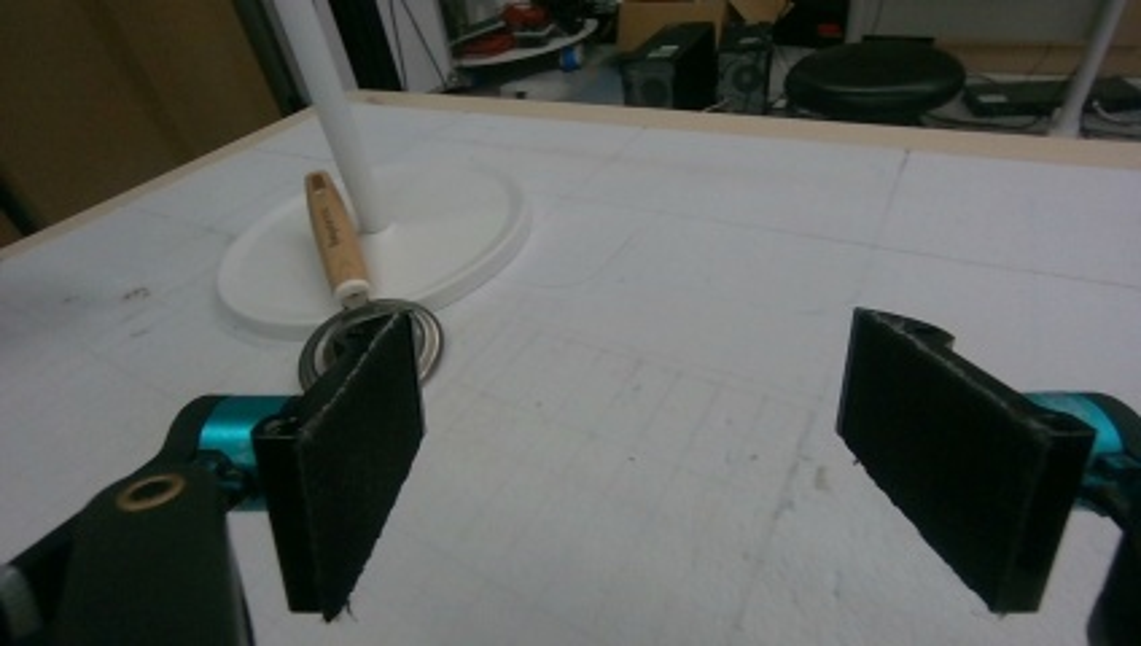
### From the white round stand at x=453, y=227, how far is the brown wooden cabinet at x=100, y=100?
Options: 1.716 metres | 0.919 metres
1.716 metres

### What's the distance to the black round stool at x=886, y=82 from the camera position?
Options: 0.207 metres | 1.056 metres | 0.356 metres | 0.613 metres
1.056 metres

